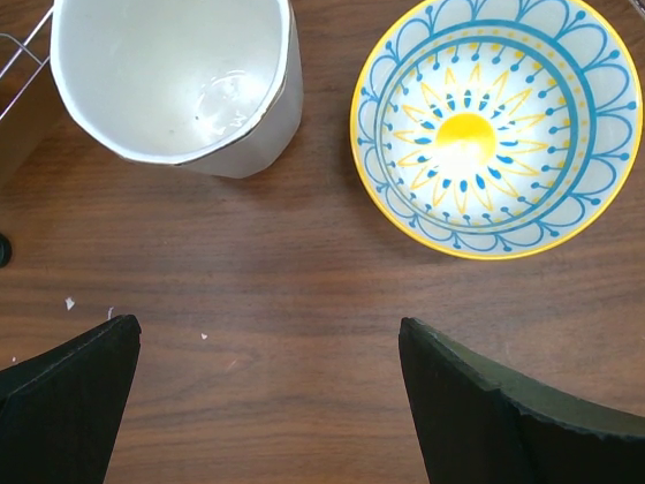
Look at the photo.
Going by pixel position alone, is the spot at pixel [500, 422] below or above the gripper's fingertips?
below
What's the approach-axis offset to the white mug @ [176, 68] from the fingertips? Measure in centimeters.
13.8 cm
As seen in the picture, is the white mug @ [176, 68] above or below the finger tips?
above
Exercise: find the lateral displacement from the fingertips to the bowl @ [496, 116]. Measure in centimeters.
11.5 cm to the right
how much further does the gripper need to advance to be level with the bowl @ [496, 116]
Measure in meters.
0.127 m
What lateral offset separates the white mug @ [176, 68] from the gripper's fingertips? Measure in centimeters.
4.9 cm to the left
